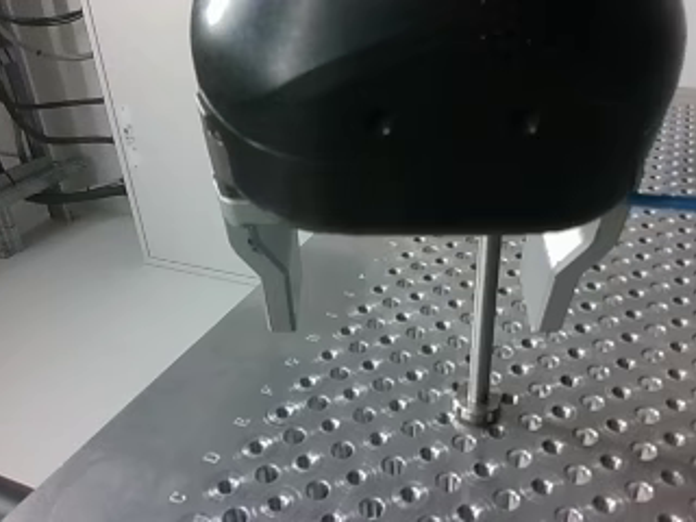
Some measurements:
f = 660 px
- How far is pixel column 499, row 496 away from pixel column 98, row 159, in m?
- Roughly 1.960 metres.
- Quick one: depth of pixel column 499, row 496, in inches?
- Roughly 8.7 inches.
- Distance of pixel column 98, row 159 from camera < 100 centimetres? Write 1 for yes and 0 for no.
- 0
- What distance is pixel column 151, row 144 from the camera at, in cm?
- Roughly 157.4 centimetres.
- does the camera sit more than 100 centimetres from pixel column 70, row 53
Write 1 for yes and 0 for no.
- 1
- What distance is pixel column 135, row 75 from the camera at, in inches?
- Roughly 58.8 inches.
